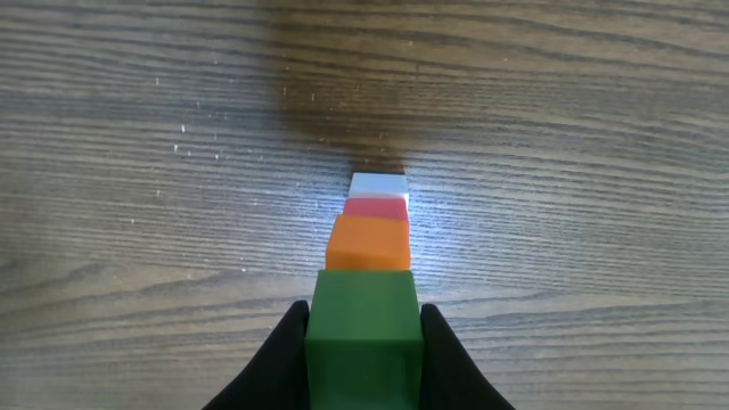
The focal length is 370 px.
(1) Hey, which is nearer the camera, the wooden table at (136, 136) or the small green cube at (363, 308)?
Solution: Should be the small green cube.
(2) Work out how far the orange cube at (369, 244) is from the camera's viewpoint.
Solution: The orange cube at (369, 244) sits about 11.7 centimetres away.
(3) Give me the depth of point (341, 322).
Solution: It's about 8.0 centimetres away.
